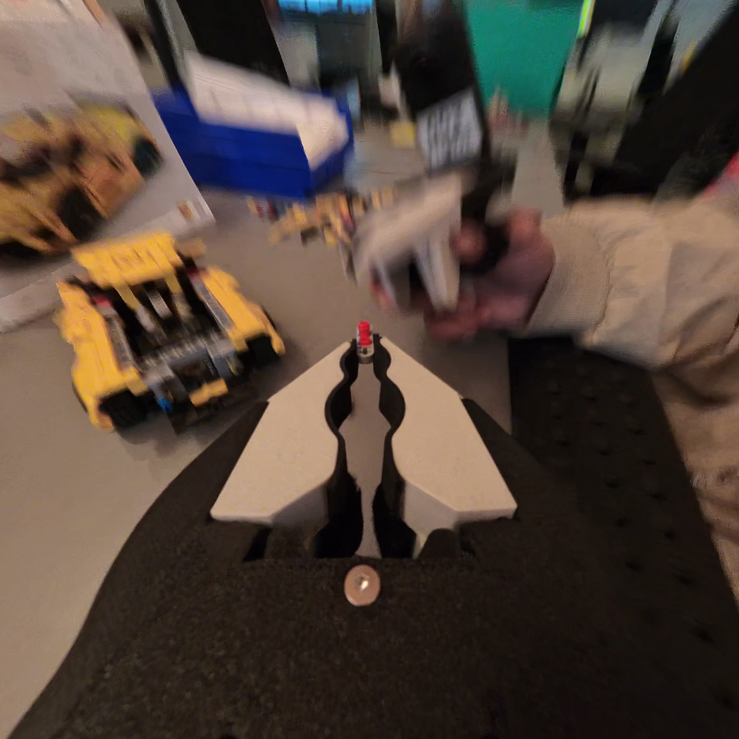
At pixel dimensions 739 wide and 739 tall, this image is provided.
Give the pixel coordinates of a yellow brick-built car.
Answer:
[168,351]

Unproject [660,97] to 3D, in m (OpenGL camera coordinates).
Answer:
(0.915, 0.857, -0.976)

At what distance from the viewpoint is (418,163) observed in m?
0.639

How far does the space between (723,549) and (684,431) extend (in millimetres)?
87

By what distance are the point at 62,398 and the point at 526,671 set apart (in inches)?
12.36

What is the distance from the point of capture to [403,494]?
0.070 meters

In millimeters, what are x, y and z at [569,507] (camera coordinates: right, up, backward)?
(42, -29, -66)

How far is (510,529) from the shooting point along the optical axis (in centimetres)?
6.2

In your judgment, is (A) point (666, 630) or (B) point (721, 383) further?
(B) point (721, 383)

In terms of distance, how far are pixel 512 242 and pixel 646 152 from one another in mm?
1175

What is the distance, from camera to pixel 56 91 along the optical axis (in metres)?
0.280

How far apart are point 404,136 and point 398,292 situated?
2.643 feet

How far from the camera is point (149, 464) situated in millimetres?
201

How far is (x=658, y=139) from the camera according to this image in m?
0.885

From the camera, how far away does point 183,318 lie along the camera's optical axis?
238 mm

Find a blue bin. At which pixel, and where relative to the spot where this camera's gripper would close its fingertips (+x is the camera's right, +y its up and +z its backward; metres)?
(256,152), offset (-0.161, 0.293, -0.287)

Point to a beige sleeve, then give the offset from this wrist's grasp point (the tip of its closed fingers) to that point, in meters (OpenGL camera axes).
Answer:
(639, 288), offset (0.200, 0.046, -0.077)

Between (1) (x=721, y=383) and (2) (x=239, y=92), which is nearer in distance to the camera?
(1) (x=721, y=383)

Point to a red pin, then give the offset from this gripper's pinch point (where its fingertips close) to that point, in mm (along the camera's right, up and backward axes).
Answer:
[363,335], offset (-3, 0, 19)

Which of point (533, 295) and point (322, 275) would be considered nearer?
point (533, 295)

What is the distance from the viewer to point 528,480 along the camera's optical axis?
0.233 feet
